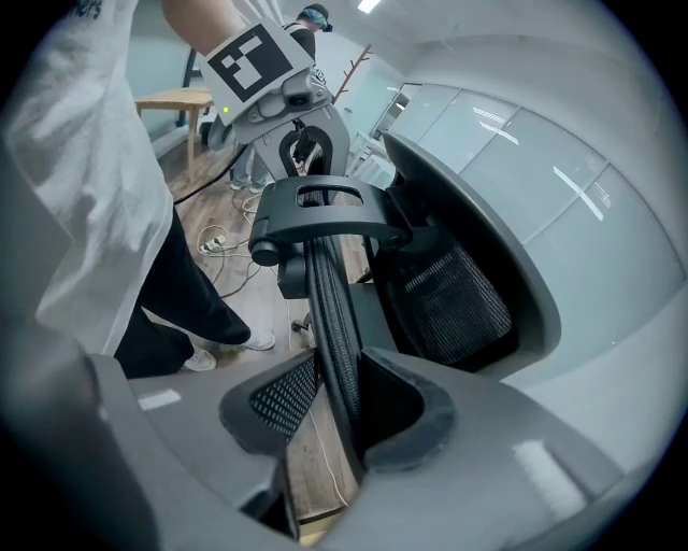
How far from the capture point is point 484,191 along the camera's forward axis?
4.711 feet

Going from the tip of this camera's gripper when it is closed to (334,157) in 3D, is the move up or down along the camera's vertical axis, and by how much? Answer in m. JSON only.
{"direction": "up", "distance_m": 0.178}

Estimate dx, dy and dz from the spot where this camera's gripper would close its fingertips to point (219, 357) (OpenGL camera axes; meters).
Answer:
(-0.706, -0.433, -0.634)

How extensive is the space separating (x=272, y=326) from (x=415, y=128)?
389.7 centimetres

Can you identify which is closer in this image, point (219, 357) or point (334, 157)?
point (334, 157)

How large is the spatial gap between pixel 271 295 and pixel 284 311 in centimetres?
15.3

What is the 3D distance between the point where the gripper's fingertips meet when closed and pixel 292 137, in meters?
0.20

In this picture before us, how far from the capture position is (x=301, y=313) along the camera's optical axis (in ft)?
3.81

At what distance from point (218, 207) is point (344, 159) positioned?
169.5 cm

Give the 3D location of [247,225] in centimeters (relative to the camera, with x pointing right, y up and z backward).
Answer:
(-87.5, 43.4, -132.7)

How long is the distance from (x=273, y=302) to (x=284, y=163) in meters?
1.10

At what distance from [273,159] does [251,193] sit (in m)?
1.87

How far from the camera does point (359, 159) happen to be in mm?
2901

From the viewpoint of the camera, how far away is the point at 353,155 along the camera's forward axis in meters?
3.08

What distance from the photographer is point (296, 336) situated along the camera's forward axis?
1.06 meters

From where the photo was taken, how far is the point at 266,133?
12.4 centimetres

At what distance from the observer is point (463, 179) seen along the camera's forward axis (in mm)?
1654

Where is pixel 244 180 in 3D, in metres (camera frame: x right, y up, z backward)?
(-1.109, 1.037, -1.509)

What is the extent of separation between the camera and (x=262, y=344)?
87.1 centimetres

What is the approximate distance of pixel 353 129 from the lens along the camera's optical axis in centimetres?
364.2

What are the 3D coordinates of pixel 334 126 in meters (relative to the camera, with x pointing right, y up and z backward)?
(-0.009, 0.150, -0.133)

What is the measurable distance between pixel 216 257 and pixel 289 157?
1263mm
